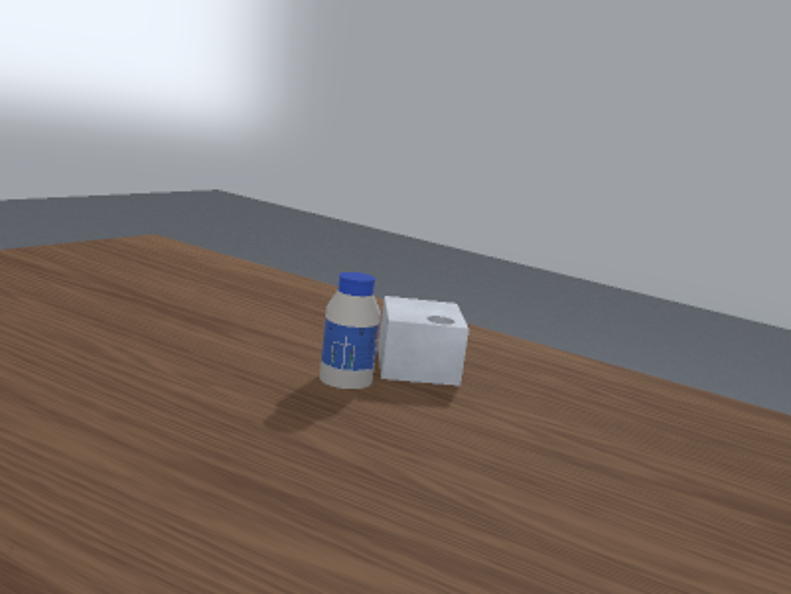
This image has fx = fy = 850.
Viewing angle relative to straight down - 76°
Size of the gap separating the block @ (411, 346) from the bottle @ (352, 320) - 1.0 cm
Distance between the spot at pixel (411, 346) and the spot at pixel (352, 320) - 6.9 cm
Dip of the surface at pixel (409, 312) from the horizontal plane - 1°
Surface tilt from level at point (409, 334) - 89°
